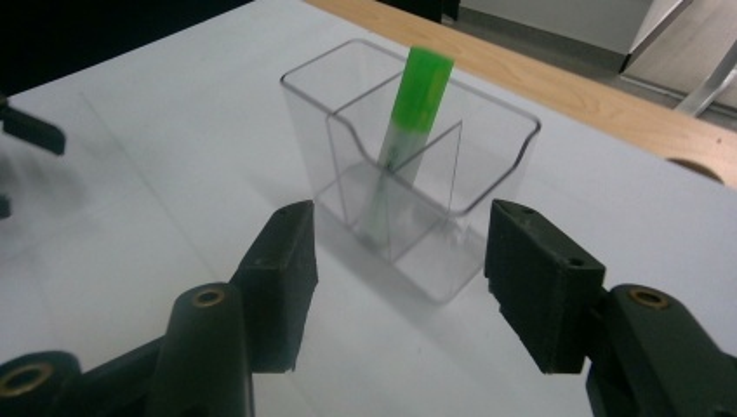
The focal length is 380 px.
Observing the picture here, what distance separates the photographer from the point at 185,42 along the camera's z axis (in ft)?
1.53

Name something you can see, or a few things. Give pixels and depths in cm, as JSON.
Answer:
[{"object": "holder", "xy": [499, 160], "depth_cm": 19.9}]

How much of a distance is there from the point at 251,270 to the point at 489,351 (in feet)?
0.57

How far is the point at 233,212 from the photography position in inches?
11.23

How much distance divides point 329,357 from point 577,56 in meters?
1.95

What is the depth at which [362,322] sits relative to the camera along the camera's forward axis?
0.22 meters

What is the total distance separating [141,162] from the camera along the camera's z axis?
32.8cm

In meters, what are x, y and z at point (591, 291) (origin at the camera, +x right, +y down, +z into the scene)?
(0.042, 0.016, 0.070)

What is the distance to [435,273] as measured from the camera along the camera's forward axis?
213 millimetres

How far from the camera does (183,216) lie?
28.6 cm

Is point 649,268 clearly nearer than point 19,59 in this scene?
Yes

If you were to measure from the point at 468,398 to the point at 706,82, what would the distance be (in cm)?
179.8

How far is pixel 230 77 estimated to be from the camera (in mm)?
408

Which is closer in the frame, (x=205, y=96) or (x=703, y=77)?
(x=205, y=96)

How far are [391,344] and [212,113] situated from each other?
0.28 meters

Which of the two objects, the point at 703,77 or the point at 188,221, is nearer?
the point at 188,221

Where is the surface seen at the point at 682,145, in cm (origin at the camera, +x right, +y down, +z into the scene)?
(27.7, -5.5, 33.0)

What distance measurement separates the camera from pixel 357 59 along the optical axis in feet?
0.77
